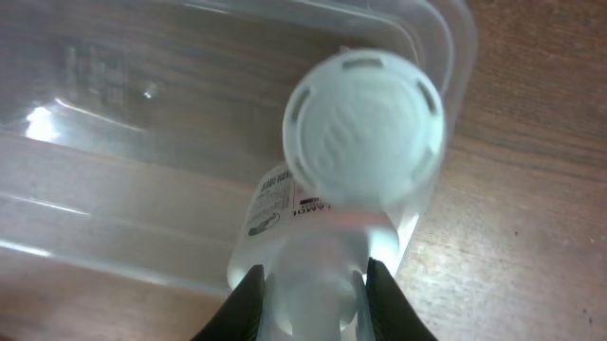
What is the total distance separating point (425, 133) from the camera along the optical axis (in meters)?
0.065

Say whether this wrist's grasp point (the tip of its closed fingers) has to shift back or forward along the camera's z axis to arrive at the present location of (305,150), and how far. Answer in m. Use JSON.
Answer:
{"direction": "back", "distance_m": 0.026}

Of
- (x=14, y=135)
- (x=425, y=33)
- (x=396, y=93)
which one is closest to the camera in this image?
(x=396, y=93)

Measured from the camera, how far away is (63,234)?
0.258m

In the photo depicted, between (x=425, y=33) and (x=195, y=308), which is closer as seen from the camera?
(x=425, y=33)

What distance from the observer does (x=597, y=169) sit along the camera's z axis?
19.9cm

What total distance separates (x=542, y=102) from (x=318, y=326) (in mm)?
201

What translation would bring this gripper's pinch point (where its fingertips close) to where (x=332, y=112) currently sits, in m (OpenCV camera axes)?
(0.007, -0.047, -0.030)

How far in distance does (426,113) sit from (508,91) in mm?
167

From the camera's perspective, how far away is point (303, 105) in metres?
0.066

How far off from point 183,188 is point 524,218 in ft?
0.813

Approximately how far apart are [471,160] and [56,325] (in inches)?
15.49

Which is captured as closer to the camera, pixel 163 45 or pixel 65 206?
pixel 163 45

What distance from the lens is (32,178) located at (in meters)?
0.243

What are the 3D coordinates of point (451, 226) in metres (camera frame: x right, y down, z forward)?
(0.109, 0.042, 0.221)

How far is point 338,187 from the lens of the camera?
7.1cm

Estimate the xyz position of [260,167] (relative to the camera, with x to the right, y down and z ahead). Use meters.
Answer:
(-0.029, -0.002, 0.221)

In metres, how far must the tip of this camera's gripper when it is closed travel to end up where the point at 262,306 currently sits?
0.015

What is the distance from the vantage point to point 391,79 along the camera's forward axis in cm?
6.2

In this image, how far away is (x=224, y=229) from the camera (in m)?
0.241

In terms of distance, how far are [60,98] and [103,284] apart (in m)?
0.162

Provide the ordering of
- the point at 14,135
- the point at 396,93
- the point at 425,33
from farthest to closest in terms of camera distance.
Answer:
the point at 14,135 → the point at 425,33 → the point at 396,93

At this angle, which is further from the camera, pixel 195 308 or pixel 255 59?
pixel 195 308

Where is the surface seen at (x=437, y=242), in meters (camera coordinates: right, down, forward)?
(0.101, 0.054, 0.227)

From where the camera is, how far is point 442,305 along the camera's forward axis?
24.3 cm

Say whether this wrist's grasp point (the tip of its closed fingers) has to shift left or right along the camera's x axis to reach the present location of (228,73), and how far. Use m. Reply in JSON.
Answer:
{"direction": "left", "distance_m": 0.048}

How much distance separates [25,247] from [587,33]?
17.36 inches
